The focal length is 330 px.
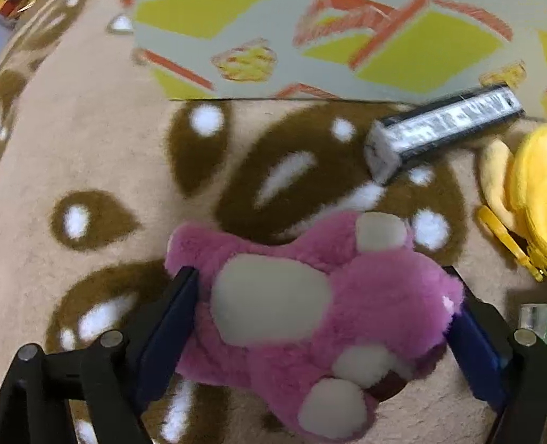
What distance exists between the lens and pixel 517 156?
12.3 centimetres

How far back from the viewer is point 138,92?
17.2 cm

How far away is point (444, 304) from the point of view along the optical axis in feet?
0.27

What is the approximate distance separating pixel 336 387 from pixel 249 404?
0.07 m

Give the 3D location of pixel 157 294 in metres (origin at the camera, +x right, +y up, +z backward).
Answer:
(-0.055, -0.034, -0.145)

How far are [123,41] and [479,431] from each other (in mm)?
321

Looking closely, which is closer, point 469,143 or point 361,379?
point 361,379

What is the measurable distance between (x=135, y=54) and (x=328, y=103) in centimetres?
13.2

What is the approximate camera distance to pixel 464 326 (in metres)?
0.08

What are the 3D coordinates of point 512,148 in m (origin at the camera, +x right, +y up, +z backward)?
(0.135, 0.039, -0.147)

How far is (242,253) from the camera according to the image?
0.374 ft

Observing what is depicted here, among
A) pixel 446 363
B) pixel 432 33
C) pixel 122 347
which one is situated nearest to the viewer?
pixel 122 347

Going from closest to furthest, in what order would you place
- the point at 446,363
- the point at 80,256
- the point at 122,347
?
the point at 122,347 < the point at 446,363 < the point at 80,256

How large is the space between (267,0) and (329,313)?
108 mm

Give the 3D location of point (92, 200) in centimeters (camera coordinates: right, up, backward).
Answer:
(-9.8, 0.8, -15.8)

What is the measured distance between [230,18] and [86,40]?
171 millimetres

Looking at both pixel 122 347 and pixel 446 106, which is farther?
pixel 446 106

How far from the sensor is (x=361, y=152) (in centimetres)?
15.6

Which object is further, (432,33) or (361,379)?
(432,33)

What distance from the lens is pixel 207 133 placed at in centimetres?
16.3

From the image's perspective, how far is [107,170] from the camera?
0.16 meters

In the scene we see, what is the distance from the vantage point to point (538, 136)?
11.7 cm

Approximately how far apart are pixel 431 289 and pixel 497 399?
38 millimetres
